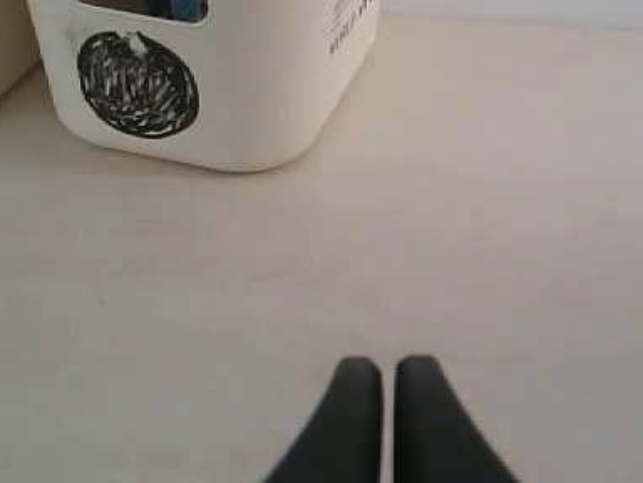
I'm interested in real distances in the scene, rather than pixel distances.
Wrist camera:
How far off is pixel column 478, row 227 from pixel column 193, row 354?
6.5 in
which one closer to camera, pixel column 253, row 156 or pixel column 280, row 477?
pixel column 280, row 477
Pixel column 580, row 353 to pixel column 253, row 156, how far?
8.0 in
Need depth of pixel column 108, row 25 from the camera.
16.6 in
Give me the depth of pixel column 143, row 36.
16.5 in
